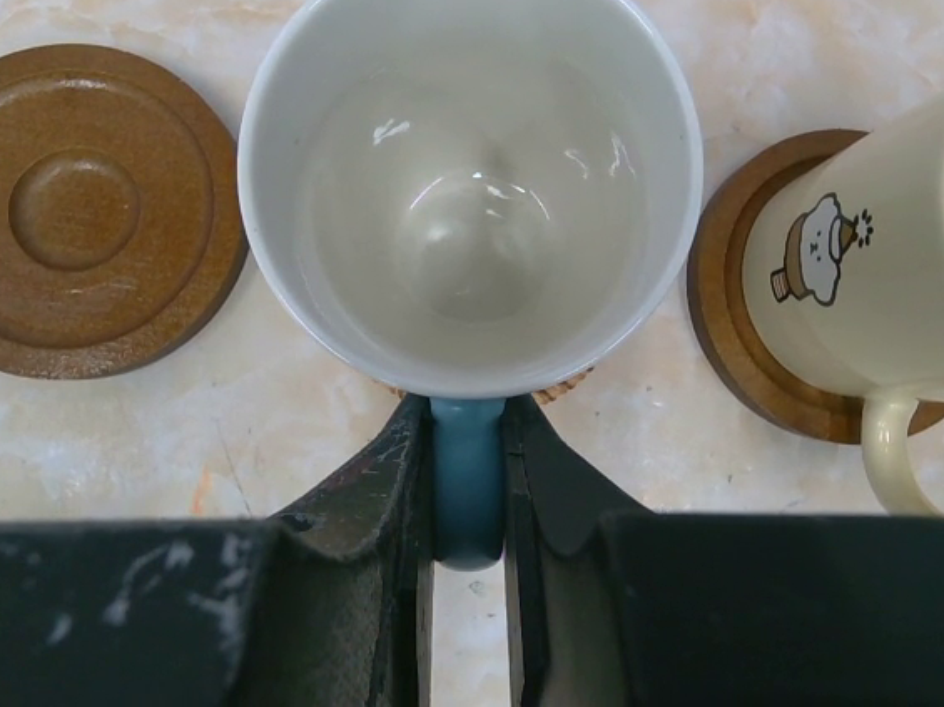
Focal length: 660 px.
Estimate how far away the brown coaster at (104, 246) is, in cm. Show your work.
Actual span ≈ 10.7 cm
Edge pixels: (101, 47), (101, 375)
Span in pixels = 375 − 47 = 328 px
Depth = focal length × actual span / span in pixels = 660 × 10.7 / 328 = 21.5 cm
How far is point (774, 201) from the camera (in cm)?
21.5
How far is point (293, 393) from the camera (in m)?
0.22
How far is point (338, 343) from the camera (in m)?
0.11
